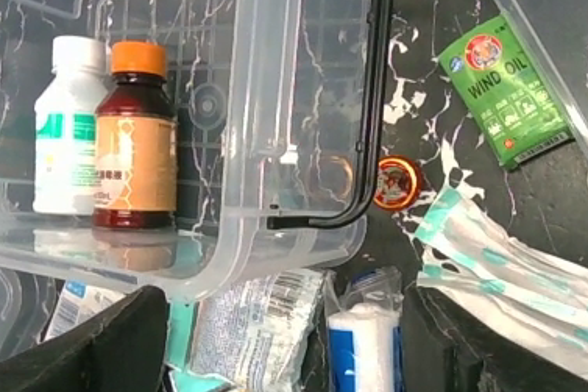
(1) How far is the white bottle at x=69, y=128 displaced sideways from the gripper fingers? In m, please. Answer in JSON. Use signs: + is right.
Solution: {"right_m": -0.123}
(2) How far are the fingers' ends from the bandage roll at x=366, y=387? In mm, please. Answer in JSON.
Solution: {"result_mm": 137}
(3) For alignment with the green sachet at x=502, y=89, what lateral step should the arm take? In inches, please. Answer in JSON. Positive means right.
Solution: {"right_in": 3.4}
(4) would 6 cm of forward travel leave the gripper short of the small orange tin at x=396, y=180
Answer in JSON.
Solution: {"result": true}
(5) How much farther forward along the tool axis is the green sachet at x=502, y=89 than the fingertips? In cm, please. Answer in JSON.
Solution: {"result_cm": 12.1}
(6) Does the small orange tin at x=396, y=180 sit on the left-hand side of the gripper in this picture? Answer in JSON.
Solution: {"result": false}
